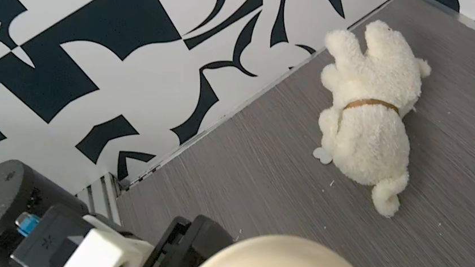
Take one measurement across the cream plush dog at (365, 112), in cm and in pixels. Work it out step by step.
True span ≈ 23.5 cm
Opposite edges: (352, 179), (384, 22)
Span in the image = √((384 − 352)² + (179 − 22)²) = 160 px
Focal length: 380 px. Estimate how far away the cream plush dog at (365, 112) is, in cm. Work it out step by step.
Depth = focal length × true span / span in the image = 380 × 23.5 / 160 = 55.8 cm
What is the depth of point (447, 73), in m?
0.659
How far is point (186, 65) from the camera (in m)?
0.723
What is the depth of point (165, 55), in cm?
69.4
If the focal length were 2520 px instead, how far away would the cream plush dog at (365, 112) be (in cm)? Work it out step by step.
Depth = focal length × true span / span in the image = 2520 × 23.5 / 160 = 370.1 cm
